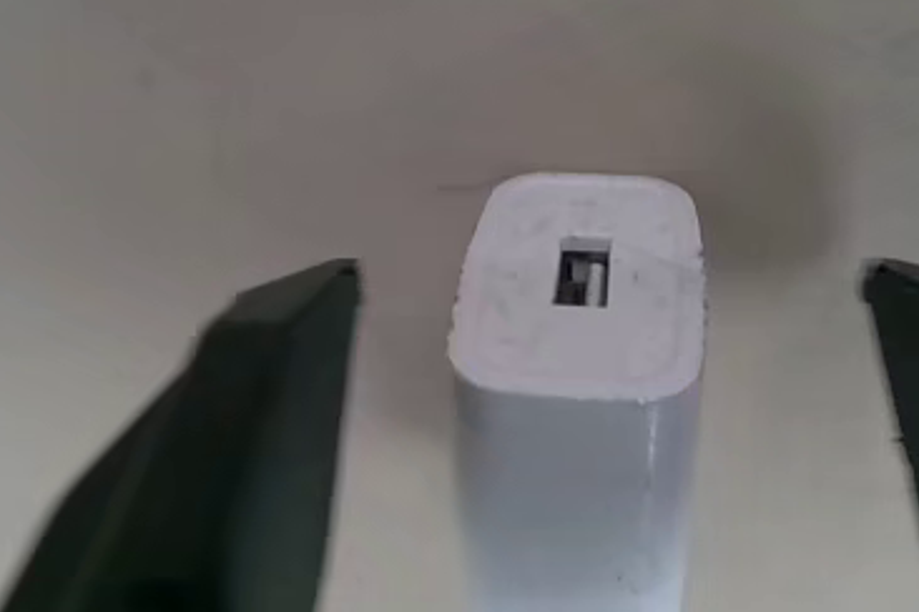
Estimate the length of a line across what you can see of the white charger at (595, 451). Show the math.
Actual size ≈ 2.2 cm
Edge pixels: (455, 441), (693, 459)
Size in the image = √((693 - 455)² + (459 - 441)²) = 239 px
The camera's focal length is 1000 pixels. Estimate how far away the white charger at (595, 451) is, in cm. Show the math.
Depth = focal length × actual size / size in the image = 1000 × 2.2 / 239 = 9.2 cm
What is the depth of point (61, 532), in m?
0.069
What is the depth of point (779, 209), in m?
0.112
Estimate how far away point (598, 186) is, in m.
0.106
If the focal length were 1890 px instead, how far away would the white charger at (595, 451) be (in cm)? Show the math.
Depth = focal length × actual size / size in the image = 1890 × 2.2 / 239 = 17.4 cm
